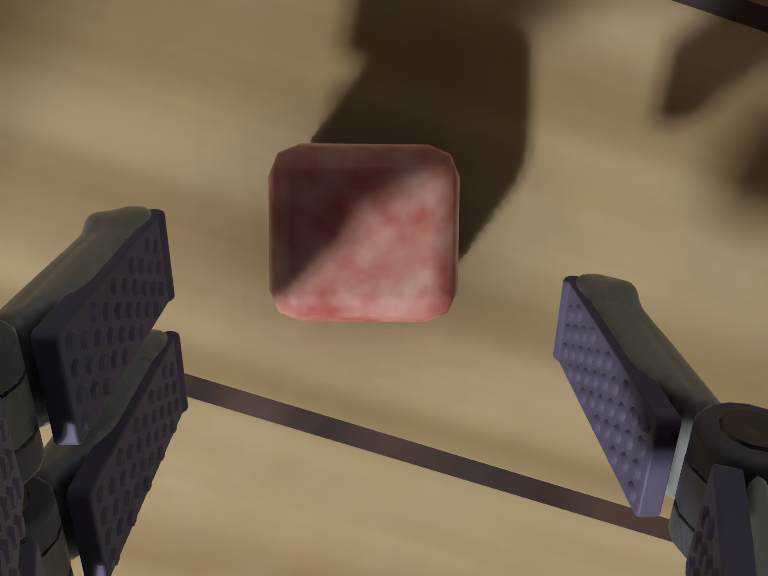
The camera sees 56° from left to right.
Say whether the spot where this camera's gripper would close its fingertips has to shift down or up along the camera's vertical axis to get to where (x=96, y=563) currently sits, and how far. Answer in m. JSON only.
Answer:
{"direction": "down", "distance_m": 0.030}

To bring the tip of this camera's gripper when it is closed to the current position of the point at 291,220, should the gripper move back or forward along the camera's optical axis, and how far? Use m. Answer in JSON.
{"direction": "forward", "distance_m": 0.031}

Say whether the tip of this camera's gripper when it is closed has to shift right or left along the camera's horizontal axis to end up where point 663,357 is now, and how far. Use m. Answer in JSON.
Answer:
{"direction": "right", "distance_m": 0.047}

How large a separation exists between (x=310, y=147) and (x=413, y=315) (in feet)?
0.149

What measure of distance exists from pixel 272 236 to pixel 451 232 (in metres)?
0.041

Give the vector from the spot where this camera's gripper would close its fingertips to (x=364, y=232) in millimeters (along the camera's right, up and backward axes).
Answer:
(-2, 24, -31)

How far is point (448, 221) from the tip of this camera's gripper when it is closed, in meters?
0.046

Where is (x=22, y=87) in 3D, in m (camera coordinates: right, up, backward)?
(-0.101, 0.056, -0.202)

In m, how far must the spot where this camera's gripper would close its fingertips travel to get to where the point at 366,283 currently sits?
0.035

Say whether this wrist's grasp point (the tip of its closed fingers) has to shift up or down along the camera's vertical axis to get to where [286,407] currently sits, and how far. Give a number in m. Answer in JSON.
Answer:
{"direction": "down", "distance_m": 0.024}

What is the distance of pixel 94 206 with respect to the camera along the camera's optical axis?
206 mm

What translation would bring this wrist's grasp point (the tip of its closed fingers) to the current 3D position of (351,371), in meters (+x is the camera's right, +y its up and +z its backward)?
(-0.007, -0.013, -0.080)

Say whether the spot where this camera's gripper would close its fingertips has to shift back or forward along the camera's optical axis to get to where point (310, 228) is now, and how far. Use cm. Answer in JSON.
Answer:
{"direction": "forward", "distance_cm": 3.1}

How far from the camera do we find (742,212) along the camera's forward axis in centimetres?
21.0

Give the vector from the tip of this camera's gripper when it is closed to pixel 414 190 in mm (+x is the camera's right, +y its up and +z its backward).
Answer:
(10, 33, -30)

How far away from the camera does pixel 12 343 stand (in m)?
0.089

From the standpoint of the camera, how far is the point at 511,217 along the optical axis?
0.684ft

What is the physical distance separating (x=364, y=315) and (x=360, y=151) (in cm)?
3.8

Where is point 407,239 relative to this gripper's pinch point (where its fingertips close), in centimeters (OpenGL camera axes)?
(0.8, 2.2, -3.2)

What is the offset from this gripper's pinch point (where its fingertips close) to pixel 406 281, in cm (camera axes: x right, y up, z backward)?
(0.8, 1.3, -3.3)
